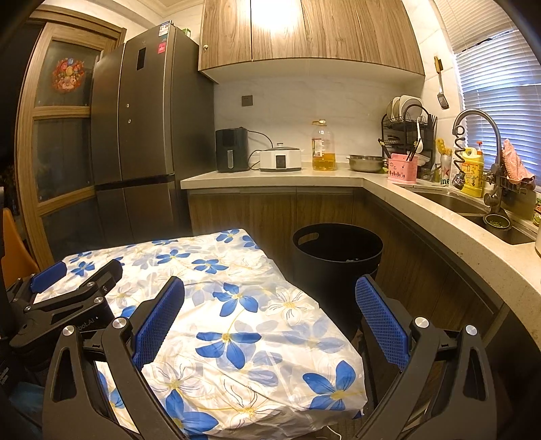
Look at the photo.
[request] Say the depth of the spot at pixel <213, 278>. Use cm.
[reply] 44.9 cm
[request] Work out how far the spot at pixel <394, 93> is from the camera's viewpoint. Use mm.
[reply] 1205 mm
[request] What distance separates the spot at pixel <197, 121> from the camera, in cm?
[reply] 121.6 cm
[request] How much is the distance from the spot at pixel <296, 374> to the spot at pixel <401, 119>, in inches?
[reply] 54.5 in
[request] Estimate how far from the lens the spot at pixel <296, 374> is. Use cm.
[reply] 23.9 cm
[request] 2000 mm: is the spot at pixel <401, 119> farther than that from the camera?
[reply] no
